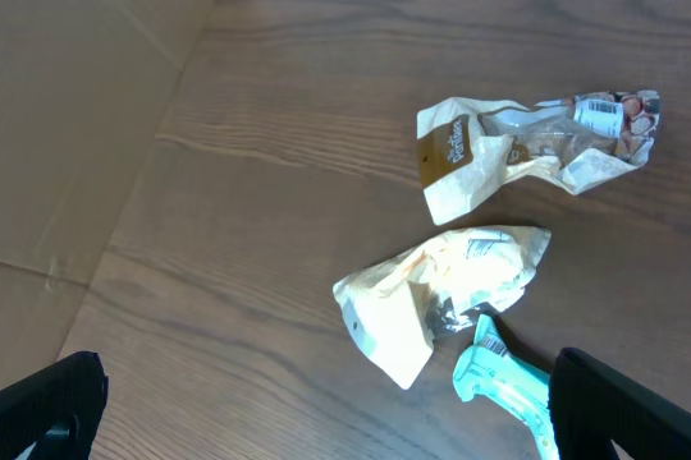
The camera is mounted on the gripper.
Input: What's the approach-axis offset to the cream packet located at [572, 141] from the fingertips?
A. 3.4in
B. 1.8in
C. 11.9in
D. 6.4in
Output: C
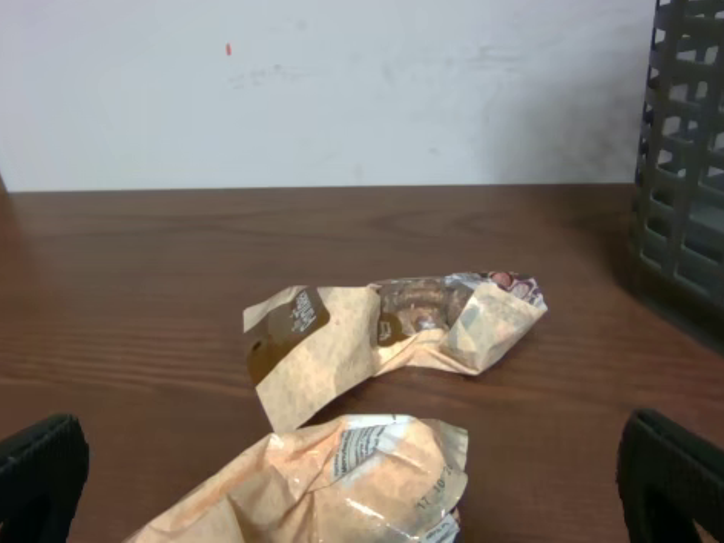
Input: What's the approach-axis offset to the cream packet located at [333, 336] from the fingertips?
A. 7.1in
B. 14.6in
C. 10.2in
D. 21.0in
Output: A
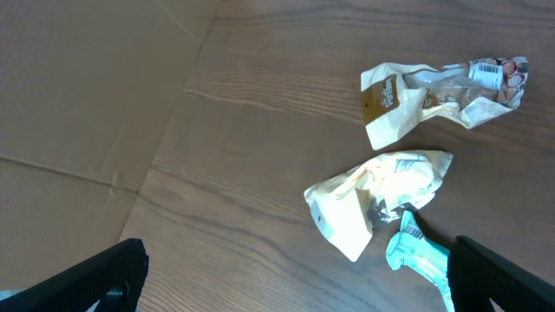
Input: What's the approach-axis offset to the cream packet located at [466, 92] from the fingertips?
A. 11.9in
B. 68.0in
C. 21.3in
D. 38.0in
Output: A
